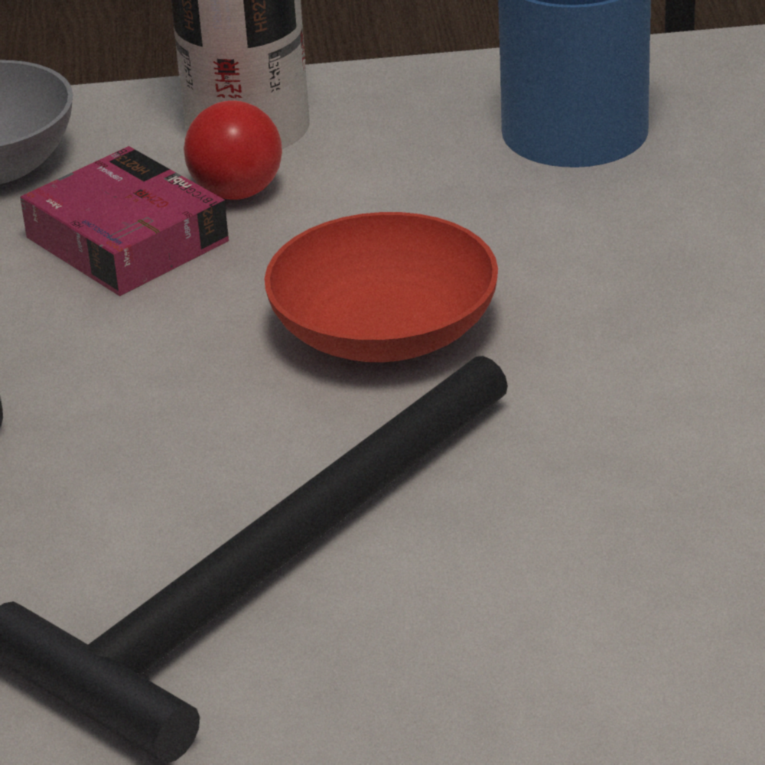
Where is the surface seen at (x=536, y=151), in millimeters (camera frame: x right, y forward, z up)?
(91, 1389, 135)

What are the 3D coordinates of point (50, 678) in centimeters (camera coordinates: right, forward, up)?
(-14.3, 102.3, -12.8)

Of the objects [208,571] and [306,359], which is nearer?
[208,571]

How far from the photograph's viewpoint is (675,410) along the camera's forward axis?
1188 millimetres

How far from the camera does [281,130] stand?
1413 millimetres

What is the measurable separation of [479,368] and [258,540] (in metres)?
0.165

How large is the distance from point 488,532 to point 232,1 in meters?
0.399

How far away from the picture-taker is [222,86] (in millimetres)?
1389

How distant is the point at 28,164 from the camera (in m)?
1.380

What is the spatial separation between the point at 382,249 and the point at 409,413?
165mm

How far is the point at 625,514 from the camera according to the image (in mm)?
1123

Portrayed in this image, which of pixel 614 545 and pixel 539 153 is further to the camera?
pixel 539 153

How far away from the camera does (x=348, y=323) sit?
4.128ft

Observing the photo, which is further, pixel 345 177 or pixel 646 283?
pixel 345 177

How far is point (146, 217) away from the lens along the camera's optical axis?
51.55 inches

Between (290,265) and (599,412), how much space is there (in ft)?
0.638

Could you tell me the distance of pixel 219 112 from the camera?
1346 mm
